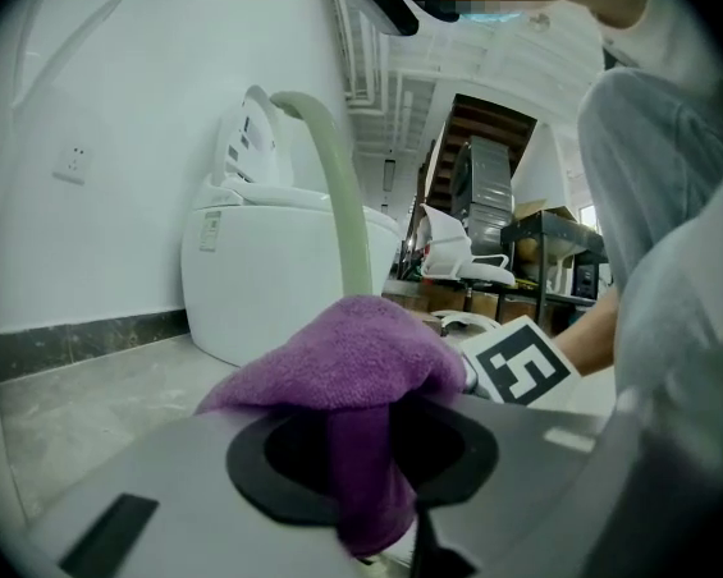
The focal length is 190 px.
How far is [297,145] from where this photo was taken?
1115 millimetres

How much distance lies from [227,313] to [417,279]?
1.845 m

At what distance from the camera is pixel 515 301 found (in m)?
1.433

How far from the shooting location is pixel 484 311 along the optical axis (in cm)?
142.5

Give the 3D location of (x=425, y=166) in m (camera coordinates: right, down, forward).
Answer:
(1.211, -2.272, 3.171)

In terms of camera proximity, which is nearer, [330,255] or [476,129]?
[330,255]

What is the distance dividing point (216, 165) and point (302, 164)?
1.016m

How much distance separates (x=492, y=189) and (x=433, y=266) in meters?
1.270

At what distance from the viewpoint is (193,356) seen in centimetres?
41.5

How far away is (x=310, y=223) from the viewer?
395mm

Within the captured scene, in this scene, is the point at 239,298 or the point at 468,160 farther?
the point at 468,160

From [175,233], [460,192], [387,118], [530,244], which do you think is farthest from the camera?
[387,118]

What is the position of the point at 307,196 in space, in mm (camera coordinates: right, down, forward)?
(-119, -208, 397)

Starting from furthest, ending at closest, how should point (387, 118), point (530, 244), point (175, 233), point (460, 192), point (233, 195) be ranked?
point (387, 118) → point (460, 192) → point (530, 244) → point (175, 233) → point (233, 195)

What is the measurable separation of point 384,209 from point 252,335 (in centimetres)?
510.5

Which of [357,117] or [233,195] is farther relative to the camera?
[357,117]

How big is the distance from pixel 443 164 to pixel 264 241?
124.23 inches

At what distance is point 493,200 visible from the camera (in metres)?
1.635

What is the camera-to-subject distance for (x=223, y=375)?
381mm

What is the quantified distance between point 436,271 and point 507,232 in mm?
785

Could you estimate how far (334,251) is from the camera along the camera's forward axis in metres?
0.417

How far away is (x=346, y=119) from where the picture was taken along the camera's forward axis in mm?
2033

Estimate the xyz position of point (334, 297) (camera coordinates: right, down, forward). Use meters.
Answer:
(-0.061, 0.019, 0.436)
